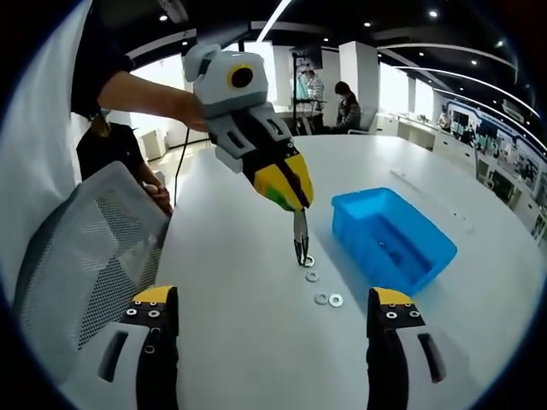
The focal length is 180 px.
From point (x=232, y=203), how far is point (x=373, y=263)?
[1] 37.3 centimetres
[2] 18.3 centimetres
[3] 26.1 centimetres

[3]

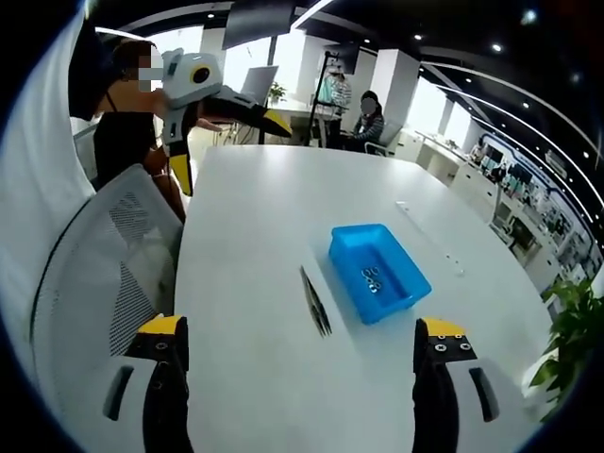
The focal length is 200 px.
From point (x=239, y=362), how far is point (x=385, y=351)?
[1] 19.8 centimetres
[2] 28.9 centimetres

[1]

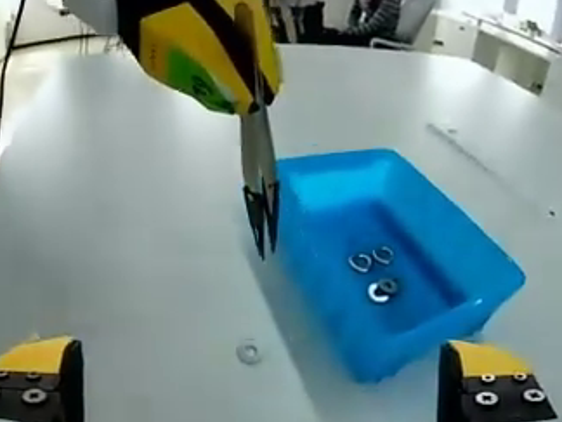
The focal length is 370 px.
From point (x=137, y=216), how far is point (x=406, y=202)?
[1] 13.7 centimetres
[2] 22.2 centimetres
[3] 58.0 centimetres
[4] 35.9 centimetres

[2]

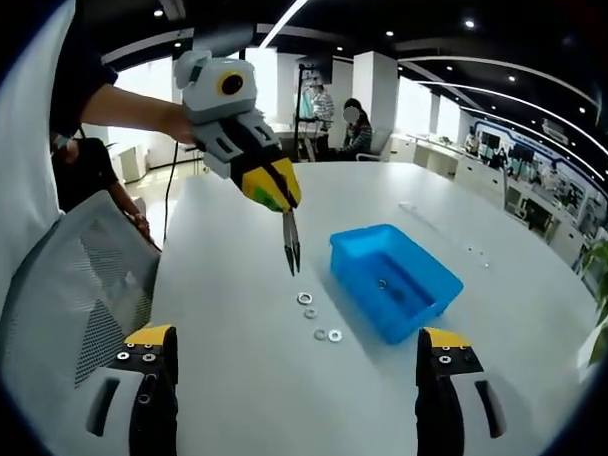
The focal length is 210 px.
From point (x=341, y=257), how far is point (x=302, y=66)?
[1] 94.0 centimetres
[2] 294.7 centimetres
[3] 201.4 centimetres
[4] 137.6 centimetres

[3]

